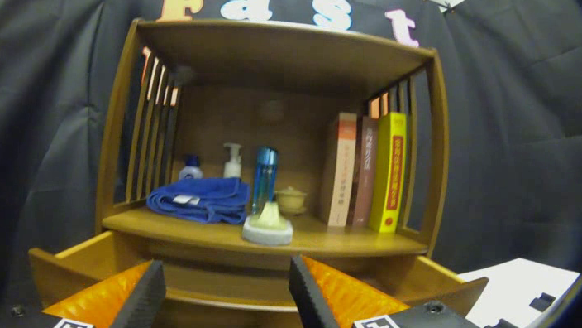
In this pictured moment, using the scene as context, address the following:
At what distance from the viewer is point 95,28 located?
0.915 metres

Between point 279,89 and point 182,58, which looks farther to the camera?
point 279,89

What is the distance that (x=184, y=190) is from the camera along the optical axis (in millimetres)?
498

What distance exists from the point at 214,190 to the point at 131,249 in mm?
213

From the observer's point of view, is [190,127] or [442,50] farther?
[442,50]

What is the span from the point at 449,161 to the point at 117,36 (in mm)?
1841

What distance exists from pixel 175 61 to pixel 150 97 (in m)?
0.118

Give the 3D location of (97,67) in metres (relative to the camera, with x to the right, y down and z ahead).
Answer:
(-0.859, -0.520, 0.936)

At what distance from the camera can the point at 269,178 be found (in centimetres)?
69.5

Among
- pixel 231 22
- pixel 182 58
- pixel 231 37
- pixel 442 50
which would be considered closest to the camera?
pixel 231 22

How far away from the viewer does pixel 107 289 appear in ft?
0.296

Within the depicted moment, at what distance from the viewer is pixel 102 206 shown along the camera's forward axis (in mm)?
346

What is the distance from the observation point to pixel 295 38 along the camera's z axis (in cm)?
44.6

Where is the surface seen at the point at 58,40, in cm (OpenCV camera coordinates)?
(-91.6, -60.2, 68.7)

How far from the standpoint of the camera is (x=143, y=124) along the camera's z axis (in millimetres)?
491

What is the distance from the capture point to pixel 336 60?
0.532 meters

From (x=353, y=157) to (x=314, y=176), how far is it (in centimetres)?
19.7

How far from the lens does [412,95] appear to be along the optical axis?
555 millimetres

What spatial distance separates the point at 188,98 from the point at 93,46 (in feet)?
2.548

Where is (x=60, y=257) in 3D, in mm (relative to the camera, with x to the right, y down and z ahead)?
(-271, 139, 223)

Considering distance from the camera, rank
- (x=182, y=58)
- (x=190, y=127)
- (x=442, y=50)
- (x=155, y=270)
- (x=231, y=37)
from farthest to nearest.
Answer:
(x=442, y=50) → (x=190, y=127) → (x=182, y=58) → (x=231, y=37) → (x=155, y=270)

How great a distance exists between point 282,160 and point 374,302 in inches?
26.49

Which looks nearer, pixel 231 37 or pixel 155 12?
pixel 231 37
